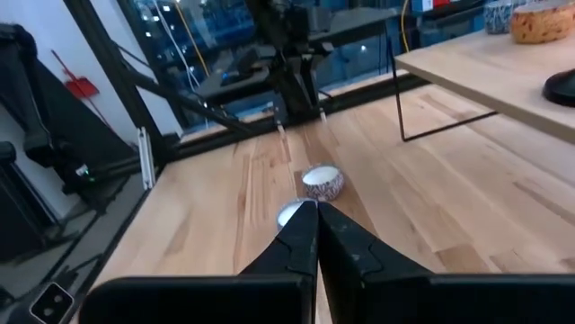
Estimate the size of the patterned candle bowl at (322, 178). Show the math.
Actual size ≈ 5.8 cm
Edge pixels: (305, 189), (343, 176)
Size in pixels = √((343 - 305)² + (189 - 176)²) = 40 px
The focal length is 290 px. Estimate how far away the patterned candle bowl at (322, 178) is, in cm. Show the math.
Distance from the camera = focal length · actual size / size in pixels = 290 · 5.8 / 40 = 42.0 cm
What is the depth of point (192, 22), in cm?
318.4
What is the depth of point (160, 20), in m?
3.134
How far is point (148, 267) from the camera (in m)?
0.417
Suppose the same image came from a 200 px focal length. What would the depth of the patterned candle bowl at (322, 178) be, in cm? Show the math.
Distance from the camera = focal length · actual size / size in pixels = 200 · 5.8 / 40 = 29.0 cm
